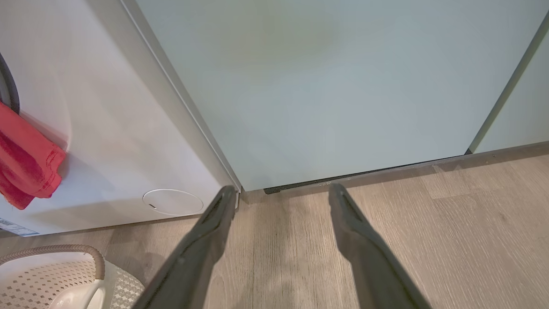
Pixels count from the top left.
The scene depth at the point at x=240, y=58 is 236 mm.
In camera coordinates, the point at x=384, y=67 has a depth of 254 mm.
The depth of the point at x=118, y=130 is 296 mm.
Looking through the camera, the point at x=458, y=272 is about 353 mm away.
Seen from the camera, the point at x=149, y=19 lies at a depth of 202 mm.
From where the picture was taken, the point at x=519, y=114 is about 324 mm away.
In camera coordinates, the point at x=226, y=275 has a depth of 431 mm.
